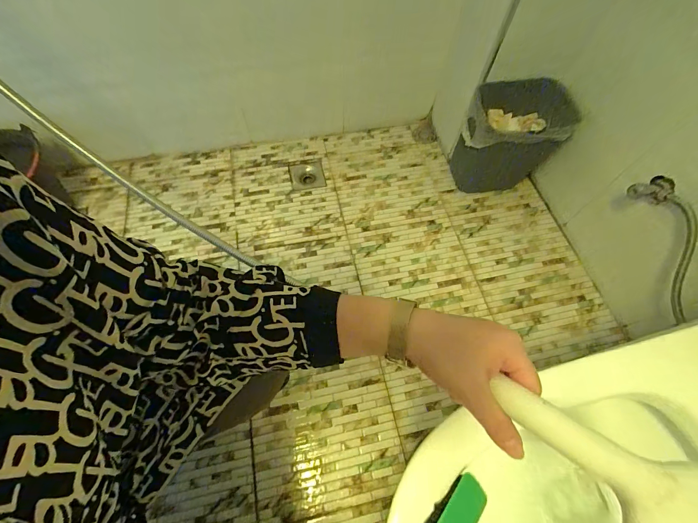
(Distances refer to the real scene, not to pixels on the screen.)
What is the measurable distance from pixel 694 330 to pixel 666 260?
43.3cm

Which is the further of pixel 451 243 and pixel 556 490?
pixel 451 243

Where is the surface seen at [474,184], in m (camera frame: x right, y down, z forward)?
(0.378, -0.231, 0.964)

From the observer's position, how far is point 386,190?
0.963 meters

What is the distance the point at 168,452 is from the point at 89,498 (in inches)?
5.29

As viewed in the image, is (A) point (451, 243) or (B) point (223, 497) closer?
(B) point (223, 497)

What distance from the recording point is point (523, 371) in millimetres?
246

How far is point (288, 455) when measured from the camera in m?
0.657

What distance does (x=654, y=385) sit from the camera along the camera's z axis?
13.94 inches

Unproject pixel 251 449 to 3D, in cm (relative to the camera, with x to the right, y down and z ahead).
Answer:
(-20.1, 38.6, 65.9)

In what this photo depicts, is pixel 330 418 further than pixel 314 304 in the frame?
Yes

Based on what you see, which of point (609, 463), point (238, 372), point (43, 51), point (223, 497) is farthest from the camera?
point (43, 51)

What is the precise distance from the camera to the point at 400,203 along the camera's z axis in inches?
37.25

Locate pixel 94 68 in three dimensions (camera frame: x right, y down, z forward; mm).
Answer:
(-643, -488, 810)

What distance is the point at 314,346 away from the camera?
289 millimetres

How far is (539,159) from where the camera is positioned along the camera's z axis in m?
0.855

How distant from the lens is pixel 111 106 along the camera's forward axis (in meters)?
0.885

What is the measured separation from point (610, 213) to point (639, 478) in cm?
82.5

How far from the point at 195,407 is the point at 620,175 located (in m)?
1.187

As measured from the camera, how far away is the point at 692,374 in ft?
1.165

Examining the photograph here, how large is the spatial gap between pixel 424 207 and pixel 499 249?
0.235 m

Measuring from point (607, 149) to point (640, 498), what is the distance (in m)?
1.074

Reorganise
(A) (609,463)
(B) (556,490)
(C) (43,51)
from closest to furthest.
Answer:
(A) (609,463) < (B) (556,490) < (C) (43,51)
